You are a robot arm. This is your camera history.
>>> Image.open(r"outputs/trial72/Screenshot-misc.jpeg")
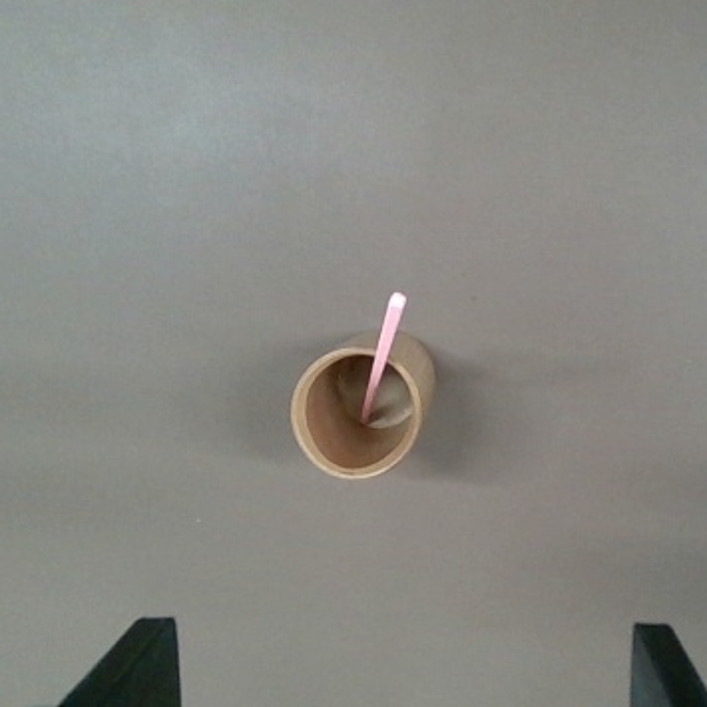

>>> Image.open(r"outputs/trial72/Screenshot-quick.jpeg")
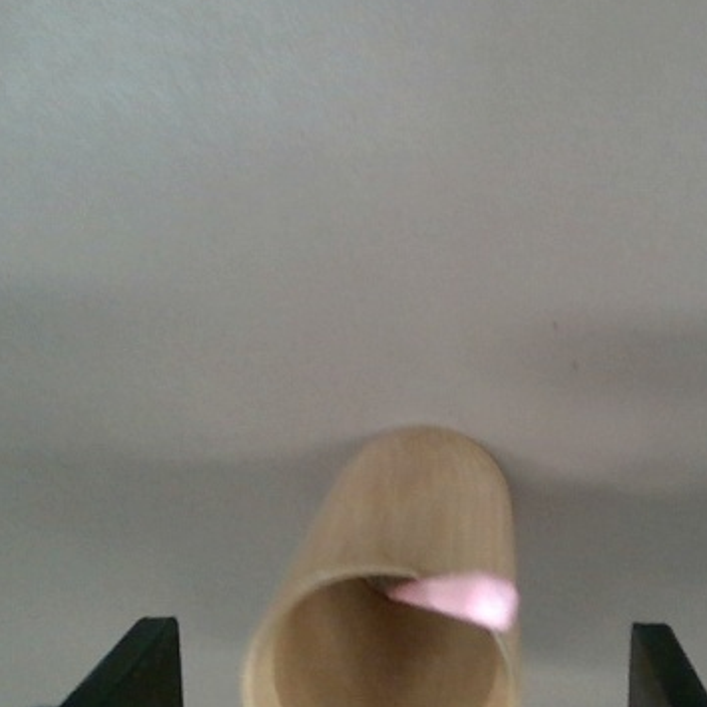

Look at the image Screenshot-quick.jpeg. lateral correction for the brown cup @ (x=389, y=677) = 15 millimeters to the left
